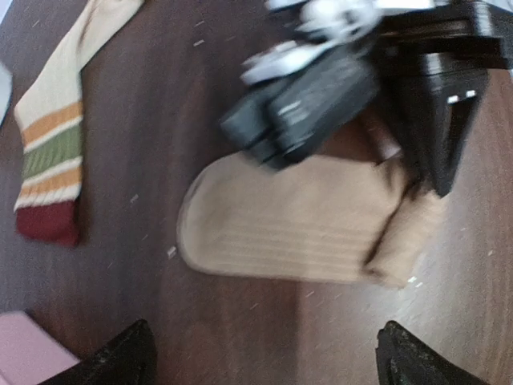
> Could you work out how far sideways the hand needs to shift to line up with the tan-brown ribbed sock at [330, 220], in centimetres? Roughly is fine. Return JSON. Count left as positive.
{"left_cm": -4}
> How far in front of the end effector tip, along its axis, is the tan-brown ribbed sock at [330, 220], in centimetres? Roughly is fine. Return JSON.
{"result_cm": 8}
